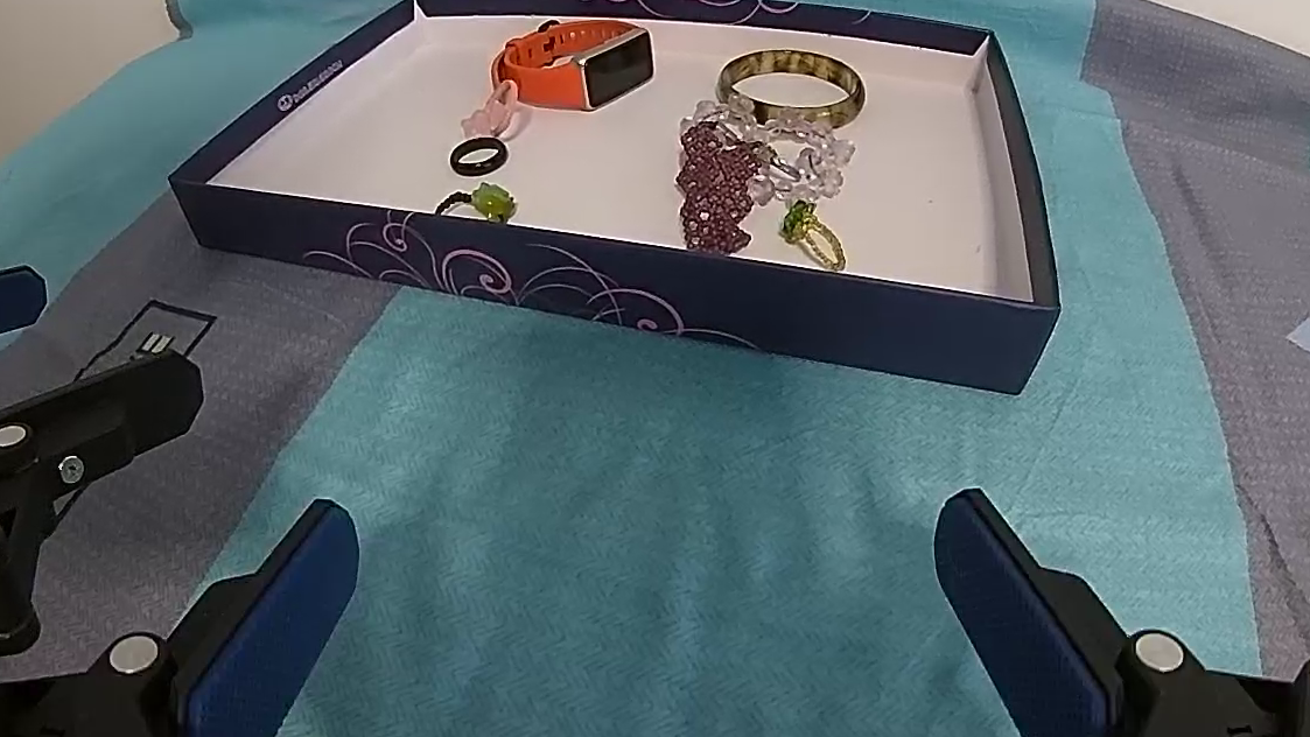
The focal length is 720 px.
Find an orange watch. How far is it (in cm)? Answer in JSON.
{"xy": [575, 67], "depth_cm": 27.4}
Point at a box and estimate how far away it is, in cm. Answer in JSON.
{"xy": [335, 172], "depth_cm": 27.1}
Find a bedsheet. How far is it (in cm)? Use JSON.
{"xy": [646, 724], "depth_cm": 12.0}
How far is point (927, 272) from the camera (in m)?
0.206
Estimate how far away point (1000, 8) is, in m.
0.320
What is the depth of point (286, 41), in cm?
42.4
